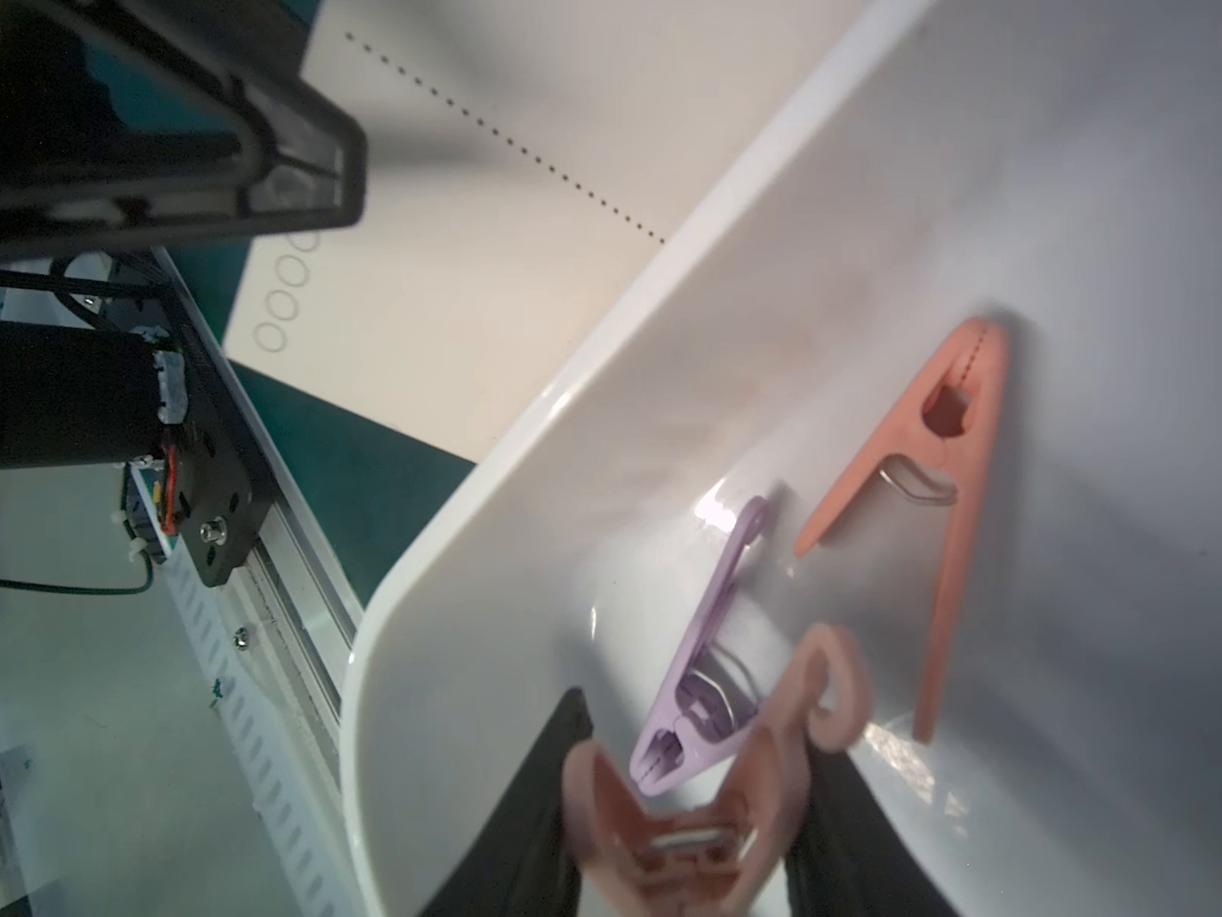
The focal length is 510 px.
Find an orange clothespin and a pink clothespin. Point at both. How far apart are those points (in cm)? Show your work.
Orange clothespin: at (938, 428), depth ~ 10.4 cm
Pink clothespin: at (693, 864), depth ~ 8.1 cm
Gap across the image ~ 8.2 cm
Depth gap = 10.4 - 8.1 = 2.3 cm
Distance = sqrt(gap across the image**2 + depth gap**2) = sqrt(8.2**2 + 2.3**2) = 8.5 cm
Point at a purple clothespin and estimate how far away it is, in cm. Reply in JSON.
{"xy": [698, 720], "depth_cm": 13.3}
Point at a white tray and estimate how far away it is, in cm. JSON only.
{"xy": [1121, 176], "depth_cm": 9.5}
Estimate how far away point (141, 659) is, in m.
0.302
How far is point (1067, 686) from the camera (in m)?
0.103
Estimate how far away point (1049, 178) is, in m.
0.098
